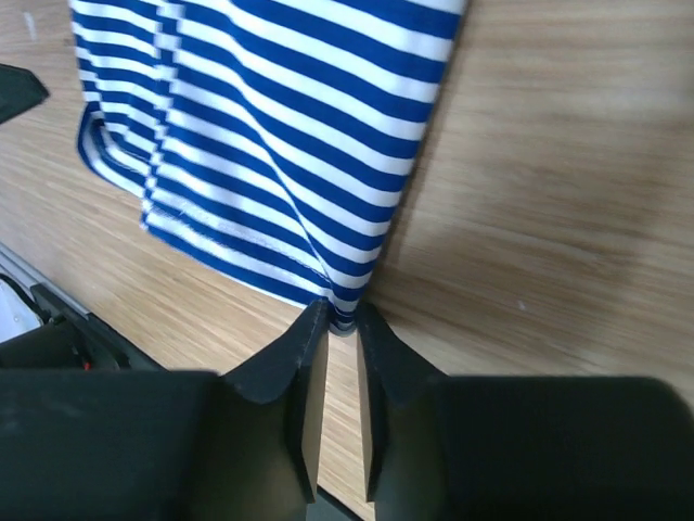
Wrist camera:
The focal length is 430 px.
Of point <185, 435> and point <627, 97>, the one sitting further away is point <627, 97>.
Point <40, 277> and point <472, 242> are 49.9 cm apart.
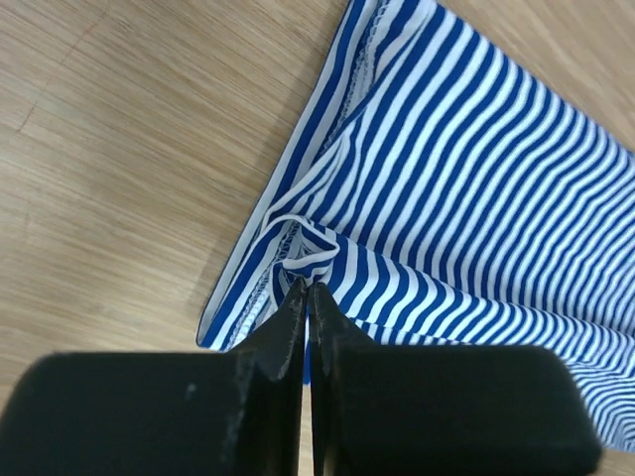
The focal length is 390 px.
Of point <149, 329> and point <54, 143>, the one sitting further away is point <149, 329>.
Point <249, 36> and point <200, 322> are 12.2 cm apart.
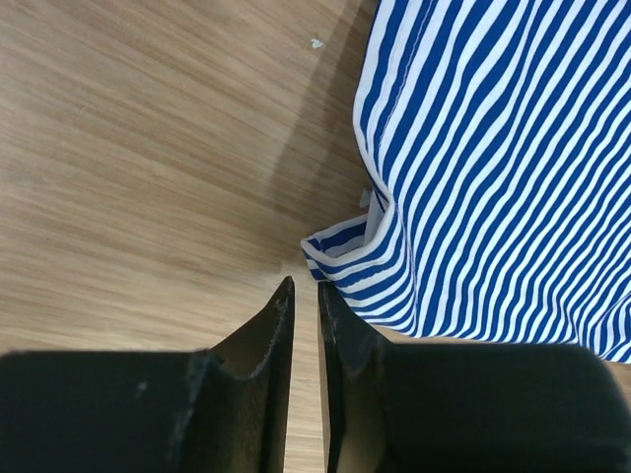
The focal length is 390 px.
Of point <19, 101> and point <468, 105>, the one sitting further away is point <468, 105>.
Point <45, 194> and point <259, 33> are 8.2 cm apart.
